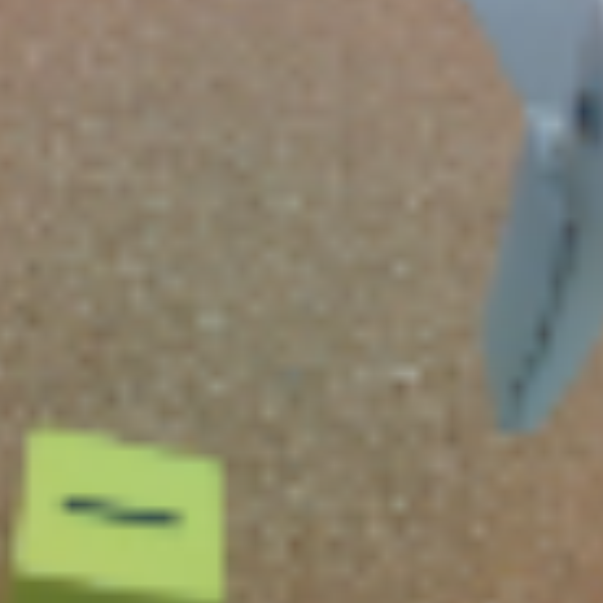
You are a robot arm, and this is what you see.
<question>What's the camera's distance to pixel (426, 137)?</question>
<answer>0.436 m</answer>
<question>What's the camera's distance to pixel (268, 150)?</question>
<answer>0.404 m</answer>
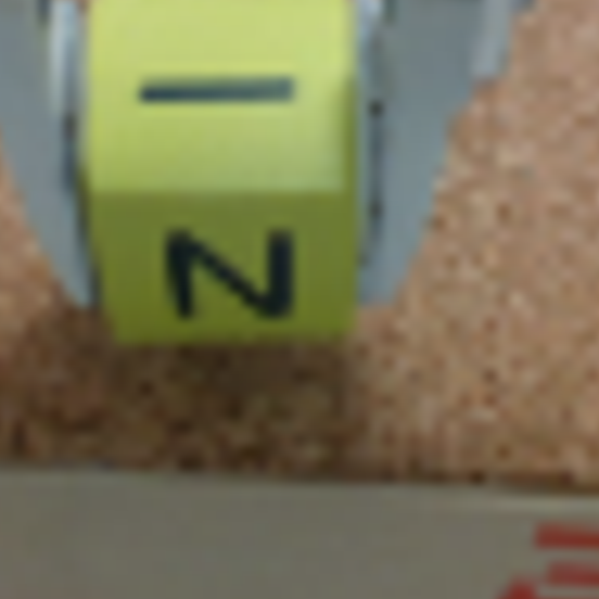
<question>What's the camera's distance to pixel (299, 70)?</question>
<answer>0.186 m</answer>
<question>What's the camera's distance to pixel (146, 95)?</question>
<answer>0.186 m</answer>
